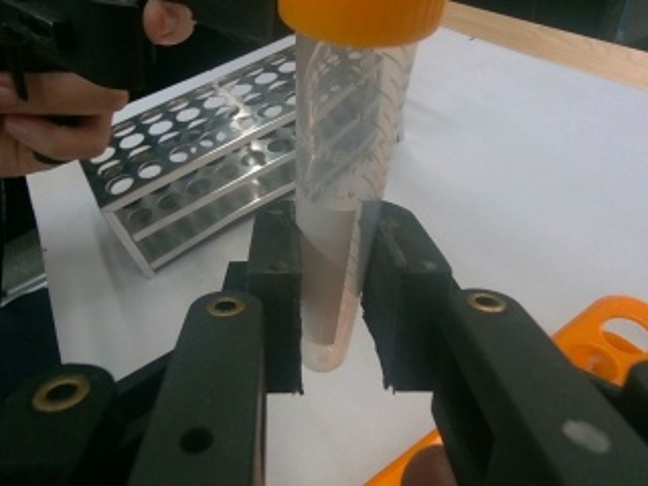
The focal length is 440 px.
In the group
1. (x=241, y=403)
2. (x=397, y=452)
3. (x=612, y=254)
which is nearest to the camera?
(x=241, y=403)

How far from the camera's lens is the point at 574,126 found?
1.200 feet

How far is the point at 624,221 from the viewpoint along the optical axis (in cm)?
29.2

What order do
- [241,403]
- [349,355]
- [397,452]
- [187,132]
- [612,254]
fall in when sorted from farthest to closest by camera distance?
[187,132], [612,254], [349,355], [397,452], [241,403]

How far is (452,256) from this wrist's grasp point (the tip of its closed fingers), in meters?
0.199

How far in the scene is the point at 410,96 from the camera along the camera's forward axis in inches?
17.23

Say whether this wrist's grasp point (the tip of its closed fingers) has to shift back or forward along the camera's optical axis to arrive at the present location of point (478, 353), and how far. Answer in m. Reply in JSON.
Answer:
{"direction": "back", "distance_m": 0.048}

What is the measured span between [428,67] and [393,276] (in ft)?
1.455

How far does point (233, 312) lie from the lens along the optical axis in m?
0.071

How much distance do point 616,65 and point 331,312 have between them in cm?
49.5

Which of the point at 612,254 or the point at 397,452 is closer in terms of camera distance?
the point at 397,452

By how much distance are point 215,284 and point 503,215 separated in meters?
0.206

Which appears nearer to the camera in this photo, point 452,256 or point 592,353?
point 592,353

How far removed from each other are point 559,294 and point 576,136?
16.1 cm

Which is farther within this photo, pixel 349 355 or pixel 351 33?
pixel 349 355

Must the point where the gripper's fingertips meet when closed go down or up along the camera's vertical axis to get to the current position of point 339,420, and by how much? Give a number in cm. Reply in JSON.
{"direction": "down", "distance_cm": 8.6}

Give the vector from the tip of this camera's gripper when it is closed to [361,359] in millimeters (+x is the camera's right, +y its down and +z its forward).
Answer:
(19, 60, 140)

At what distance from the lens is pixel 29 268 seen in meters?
1.286

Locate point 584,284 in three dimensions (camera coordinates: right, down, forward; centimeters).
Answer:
(15.2, 2.4, 26.5)

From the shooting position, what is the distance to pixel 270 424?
0.234 m

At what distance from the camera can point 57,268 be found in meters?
0.346

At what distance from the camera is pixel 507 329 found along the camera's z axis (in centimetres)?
6.9

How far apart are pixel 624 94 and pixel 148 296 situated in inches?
16.58

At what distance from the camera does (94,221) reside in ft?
1.246

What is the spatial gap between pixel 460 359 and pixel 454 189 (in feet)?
0.935

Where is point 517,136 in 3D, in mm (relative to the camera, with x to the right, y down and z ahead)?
(158, -87, 369)

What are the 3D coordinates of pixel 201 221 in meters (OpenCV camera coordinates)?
(-0.092, -0.016, 0.325)
